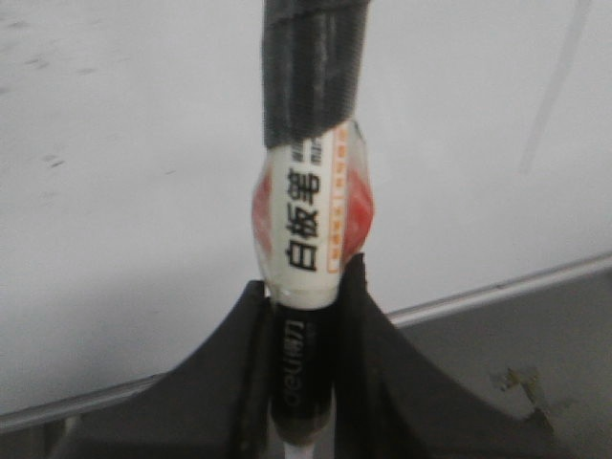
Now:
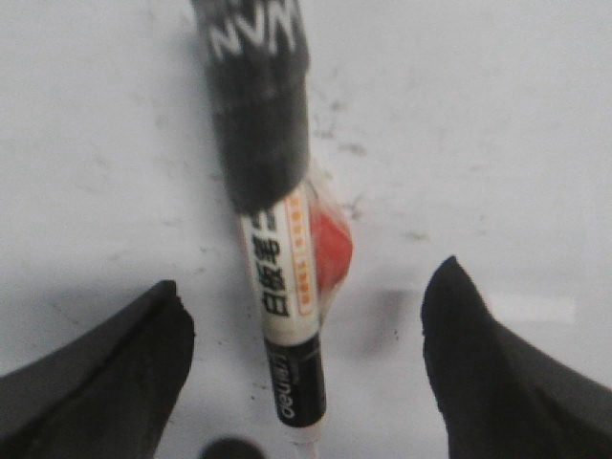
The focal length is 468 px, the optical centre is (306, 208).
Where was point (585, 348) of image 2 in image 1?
[229, 112]
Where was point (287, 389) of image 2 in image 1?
moved
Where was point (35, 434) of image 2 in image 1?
on the gripper
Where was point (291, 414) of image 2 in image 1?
moved
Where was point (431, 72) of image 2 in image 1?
out of view
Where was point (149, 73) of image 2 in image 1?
out of view
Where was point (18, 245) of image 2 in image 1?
out of view
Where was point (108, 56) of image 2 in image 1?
out of view
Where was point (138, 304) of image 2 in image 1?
on the gripper
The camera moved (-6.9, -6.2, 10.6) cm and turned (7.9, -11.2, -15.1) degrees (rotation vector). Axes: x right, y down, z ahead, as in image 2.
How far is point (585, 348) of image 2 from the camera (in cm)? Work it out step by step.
In image 1: (229, 112)
Lens distortion: small
With the camera's turn undone = (229, 112) rotated by (-7.9, 11.2, 15.1) degrees = (339, 173)
Shift in x = 339 - 585 = -246 px
Pixels from centre = 339 - 306 = 33 px
Depth = (focal length × move right - pixels from centre × move ahead) / shift = (468 × (-6.9) - 33 × 10.6) / (-246) = (-3229.2 - 349.8) / (-246) = -3579 / (-246) = 14.5 cm
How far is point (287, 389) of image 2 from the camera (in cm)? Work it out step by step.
In image 1: it moved, so can't triangulate
Depth ≈ 12.6 cm
